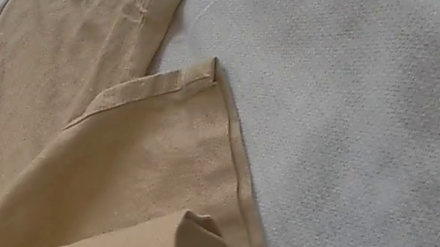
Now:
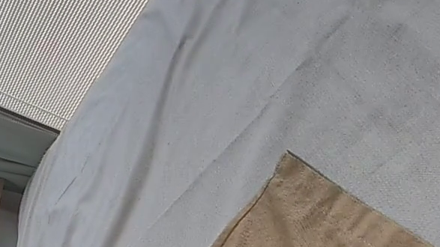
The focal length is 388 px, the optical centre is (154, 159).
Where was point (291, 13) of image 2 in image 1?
out of view
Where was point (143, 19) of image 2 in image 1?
out of view
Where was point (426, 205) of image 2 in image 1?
out of view
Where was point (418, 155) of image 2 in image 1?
out of view
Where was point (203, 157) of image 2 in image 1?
out of view
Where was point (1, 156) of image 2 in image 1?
out of view
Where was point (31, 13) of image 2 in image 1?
out of view
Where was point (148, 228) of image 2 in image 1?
out of view
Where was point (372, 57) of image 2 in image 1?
out of view
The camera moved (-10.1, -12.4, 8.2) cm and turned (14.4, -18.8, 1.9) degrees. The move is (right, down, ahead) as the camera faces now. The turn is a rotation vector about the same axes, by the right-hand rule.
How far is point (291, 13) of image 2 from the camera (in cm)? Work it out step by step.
In image 1: out of view, so can't triangulate
Depth ≈ 41.9 cm
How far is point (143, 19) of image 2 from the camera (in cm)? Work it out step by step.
In image 1: out of view, so can't triangulate
Depth ≈ 93.1 cm
